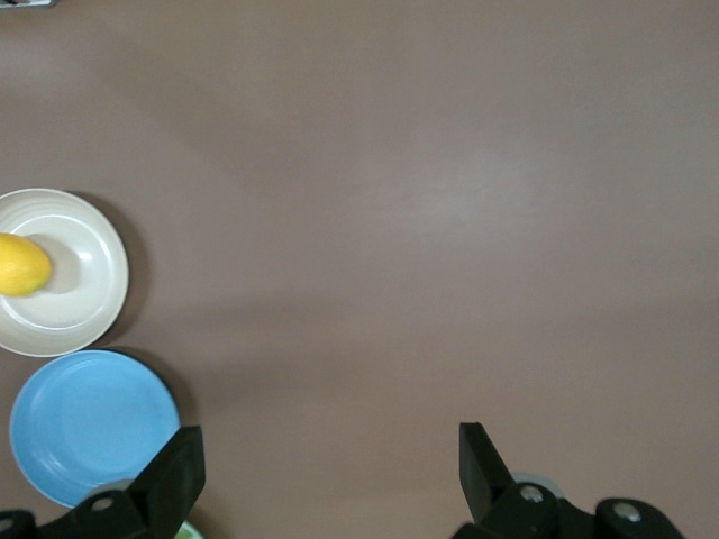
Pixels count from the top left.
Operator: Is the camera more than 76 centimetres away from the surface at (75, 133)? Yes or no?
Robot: no
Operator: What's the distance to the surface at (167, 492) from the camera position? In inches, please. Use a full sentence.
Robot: Seen from the camera, the surface at (167, 492) lies at a depth of 4.7 inches.
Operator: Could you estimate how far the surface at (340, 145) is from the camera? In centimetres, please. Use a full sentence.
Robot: The distance from the camera to the surface at (340, 145) is 52.2 centimetres.
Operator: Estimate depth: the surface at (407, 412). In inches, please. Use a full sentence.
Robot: The surface at (407, 412) appears at a camera distance of 21.5 inches.
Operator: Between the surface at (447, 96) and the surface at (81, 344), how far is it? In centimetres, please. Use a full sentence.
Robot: The straight-line distance between the surface at (81, 344) and the surface at (447, 96) is 53.2 centimetres.
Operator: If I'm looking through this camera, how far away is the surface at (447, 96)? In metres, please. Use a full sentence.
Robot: Seen from the camera, the surface at (447, 96) lies at a depth of 0.520 metres.
